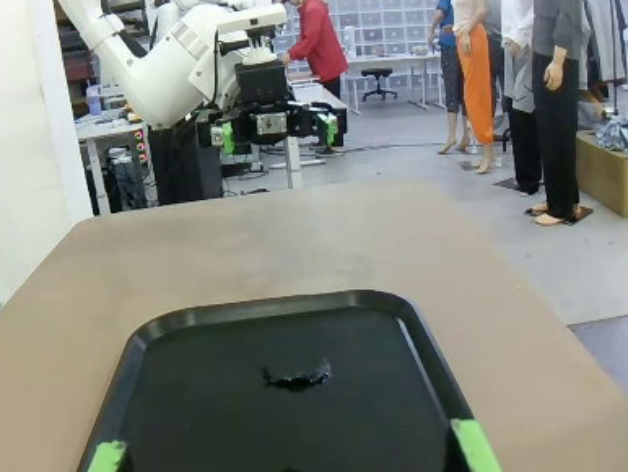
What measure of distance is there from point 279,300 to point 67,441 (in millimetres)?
228

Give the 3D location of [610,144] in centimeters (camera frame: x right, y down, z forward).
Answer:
(189.0, -58.4, 341.9)

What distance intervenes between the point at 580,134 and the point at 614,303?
67.78 inches

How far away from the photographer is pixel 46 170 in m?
1.750

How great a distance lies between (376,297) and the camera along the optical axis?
0.526 m

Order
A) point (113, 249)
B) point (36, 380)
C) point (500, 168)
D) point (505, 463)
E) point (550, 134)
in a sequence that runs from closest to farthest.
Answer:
point (505, 463) < point (36, 380) < point (113, 249) < point (550, 134) < point (500, 168)

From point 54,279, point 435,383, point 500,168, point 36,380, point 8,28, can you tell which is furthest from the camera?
point 500,168

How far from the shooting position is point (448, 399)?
39.0 centimetres

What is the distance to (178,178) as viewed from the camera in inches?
122.21

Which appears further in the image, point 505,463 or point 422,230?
point 422,230

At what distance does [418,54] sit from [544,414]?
565.2 centimetres

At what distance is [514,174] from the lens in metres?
4.151

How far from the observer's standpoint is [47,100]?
5.575 feet

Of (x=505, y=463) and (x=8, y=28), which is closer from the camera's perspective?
(x=505, y=463)

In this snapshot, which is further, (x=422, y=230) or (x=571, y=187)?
(x=571, y=187)

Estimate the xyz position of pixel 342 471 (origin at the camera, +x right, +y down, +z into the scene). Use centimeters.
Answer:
(2.0, 14.1, 33.9)

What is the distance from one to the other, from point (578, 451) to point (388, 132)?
5.246 m

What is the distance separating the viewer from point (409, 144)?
5.050 metres

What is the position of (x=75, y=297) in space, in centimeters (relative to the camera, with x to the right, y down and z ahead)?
(-27.2, 6.9, 63.8)

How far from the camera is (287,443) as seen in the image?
1.208 ft

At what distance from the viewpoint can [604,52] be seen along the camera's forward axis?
12.976ft

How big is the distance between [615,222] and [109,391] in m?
3.357

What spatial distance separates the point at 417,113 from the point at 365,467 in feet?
19.597
